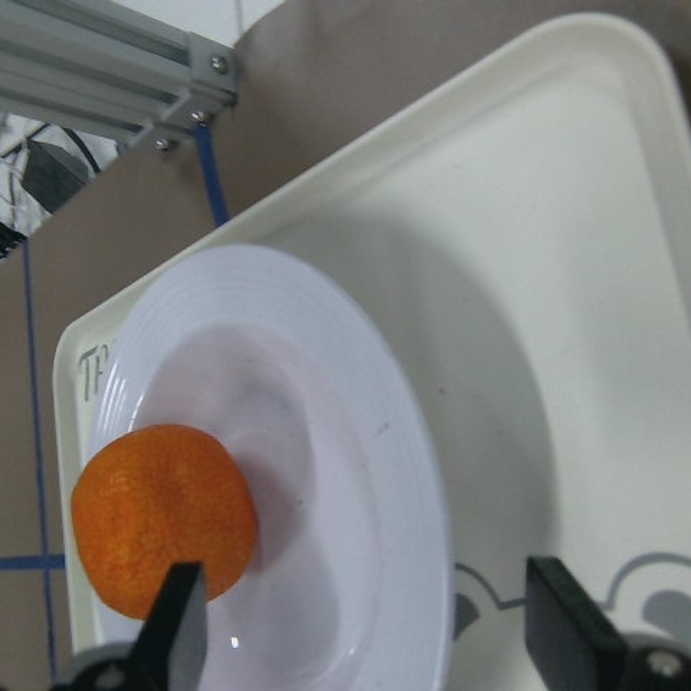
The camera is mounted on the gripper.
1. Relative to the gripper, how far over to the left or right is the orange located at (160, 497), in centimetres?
left by 6.8 cm
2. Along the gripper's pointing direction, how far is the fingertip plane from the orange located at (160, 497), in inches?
~3.4 in
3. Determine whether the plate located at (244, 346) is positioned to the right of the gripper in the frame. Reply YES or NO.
NO
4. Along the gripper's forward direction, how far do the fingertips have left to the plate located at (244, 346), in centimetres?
~12.4 cm
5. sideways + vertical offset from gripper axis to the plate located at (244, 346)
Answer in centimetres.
left by 4.1 cm and up by 4.4 cm
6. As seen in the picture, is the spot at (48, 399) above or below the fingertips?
above
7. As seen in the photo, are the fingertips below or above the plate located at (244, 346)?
below
